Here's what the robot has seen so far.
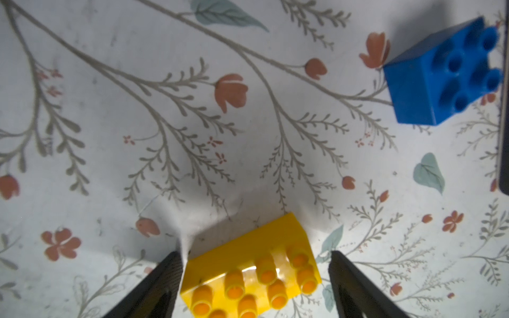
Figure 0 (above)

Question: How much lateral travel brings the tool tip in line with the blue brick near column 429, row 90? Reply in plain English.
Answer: Lining my fingers up with the blue brick near column 429, row 90 takes a sideways move of 77 millimeters right.

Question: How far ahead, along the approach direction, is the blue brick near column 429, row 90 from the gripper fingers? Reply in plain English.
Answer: Along where the gripper points, the separation between its tips and the blue brick near column 429, row 90 is 20 millimeters.

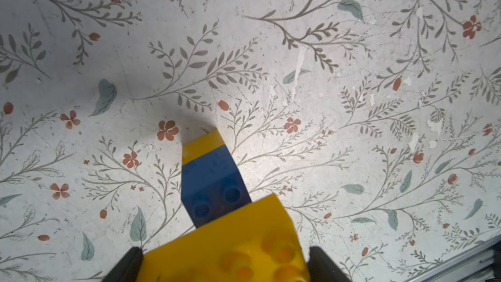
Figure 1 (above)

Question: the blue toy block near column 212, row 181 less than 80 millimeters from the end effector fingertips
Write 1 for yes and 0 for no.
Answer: 1

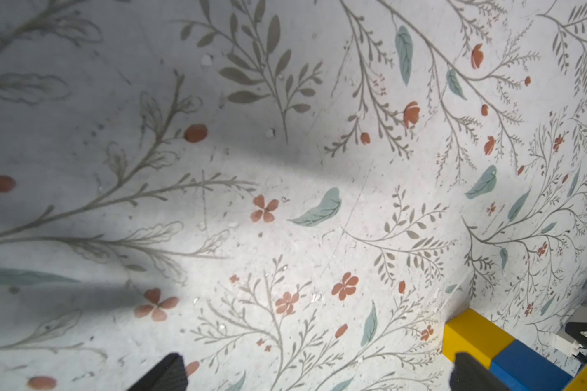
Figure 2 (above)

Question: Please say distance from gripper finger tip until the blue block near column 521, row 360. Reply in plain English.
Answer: The gap from the gripper tips to the blue block near column 521, row 360 is around 184 millimeters.

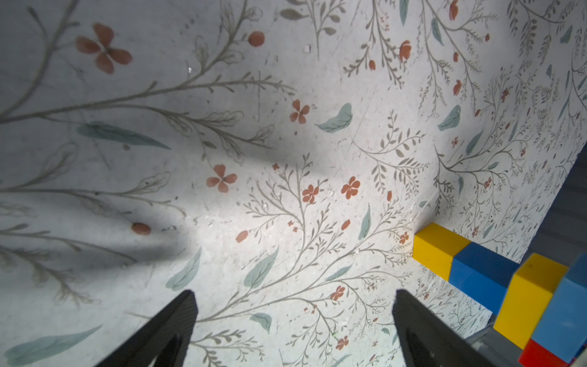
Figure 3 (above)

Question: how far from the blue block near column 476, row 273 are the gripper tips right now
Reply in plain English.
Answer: Distance from the claw tips to the blue block near column 476, row 273 is estimated at 179 millimeters.

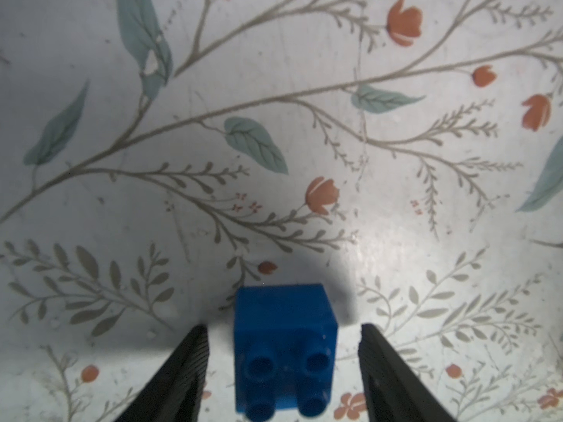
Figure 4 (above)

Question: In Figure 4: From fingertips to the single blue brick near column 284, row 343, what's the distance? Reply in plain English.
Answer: The single blue brick near column 284, row 343 lies roughly 17 millimeters from the fingertips.

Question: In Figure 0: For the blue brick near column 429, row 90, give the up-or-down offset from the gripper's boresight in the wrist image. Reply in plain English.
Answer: Looking through the wrist camera, the vertical separation between the gripper's forward line and the blue brick near column 429, row 90 is 78 millimeters up.

